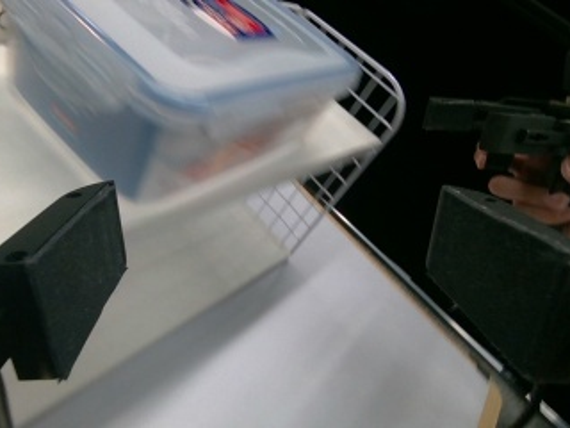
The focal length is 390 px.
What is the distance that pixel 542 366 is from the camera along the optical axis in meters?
0.077

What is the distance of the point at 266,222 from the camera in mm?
536

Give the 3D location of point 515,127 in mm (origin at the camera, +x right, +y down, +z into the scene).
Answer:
(140, -53, 248)

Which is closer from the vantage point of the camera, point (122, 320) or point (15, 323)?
point (15, 323)

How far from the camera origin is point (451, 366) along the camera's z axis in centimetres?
54.2

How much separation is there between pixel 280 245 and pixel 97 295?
438 millimetres

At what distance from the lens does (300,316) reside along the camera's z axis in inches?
18.15

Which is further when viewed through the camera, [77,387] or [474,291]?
[77,387]

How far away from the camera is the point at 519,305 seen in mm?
80

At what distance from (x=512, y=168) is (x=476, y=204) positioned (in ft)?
0.908

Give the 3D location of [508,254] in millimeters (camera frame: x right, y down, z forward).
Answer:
(46, 8, 84)

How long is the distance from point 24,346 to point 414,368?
514mm

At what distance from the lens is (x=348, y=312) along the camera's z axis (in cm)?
50.7

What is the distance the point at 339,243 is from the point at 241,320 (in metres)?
0.236

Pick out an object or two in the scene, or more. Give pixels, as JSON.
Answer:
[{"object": "box", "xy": [179, 81]}]

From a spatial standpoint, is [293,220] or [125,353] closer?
[125,353]

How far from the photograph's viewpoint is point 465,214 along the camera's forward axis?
0.312 ft

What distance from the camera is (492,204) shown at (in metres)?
0.093
